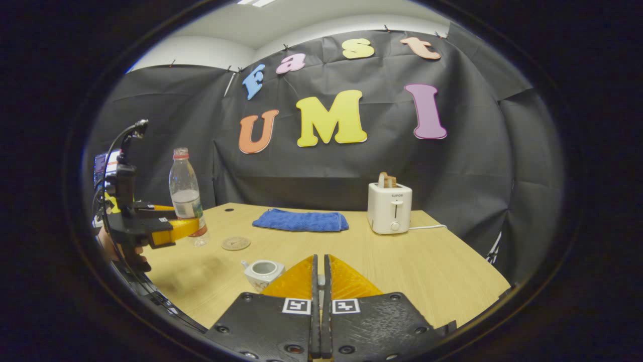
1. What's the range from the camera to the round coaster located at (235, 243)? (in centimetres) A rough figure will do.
~45 cm
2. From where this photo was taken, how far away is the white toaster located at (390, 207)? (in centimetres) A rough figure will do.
~48 cm
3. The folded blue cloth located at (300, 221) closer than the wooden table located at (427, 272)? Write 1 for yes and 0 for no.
0
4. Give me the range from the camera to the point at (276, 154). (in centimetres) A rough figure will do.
~94 cm
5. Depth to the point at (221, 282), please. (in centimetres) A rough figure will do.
~25 cm
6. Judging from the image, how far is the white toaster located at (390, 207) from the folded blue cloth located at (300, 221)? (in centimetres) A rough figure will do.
~33 cm
